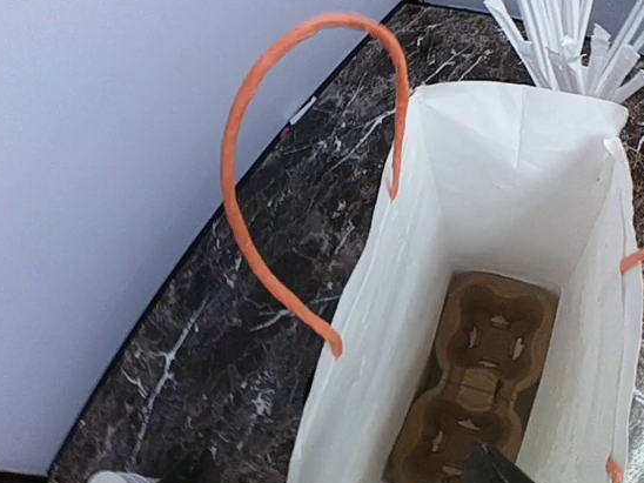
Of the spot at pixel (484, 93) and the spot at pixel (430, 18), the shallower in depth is the spot at pixel (484, 93).
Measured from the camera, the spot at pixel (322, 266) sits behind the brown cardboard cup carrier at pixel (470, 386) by 16.1cm.
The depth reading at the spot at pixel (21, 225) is 39.6cm.
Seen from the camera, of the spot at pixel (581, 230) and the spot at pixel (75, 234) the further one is the spot at pixel (75, 234).
